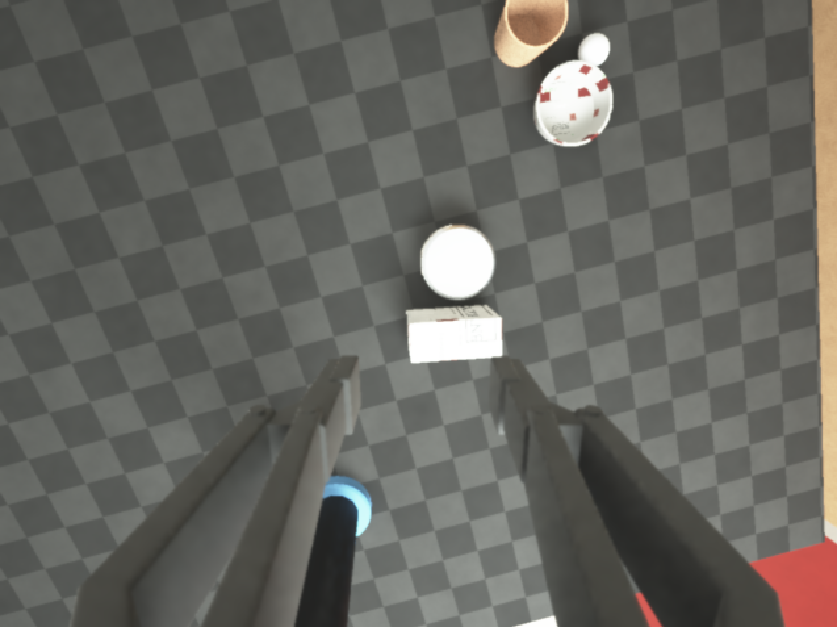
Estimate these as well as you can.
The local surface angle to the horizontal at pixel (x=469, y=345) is 0 deg.
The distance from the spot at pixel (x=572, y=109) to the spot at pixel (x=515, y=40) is 11.2 centimetres.
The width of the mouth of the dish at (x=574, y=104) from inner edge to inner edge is 7.9 centimetres.
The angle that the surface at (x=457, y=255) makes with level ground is 0 deg.
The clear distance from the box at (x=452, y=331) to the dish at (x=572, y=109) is 19.8 centimetres.
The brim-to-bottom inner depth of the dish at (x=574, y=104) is 2.5 centimetres.
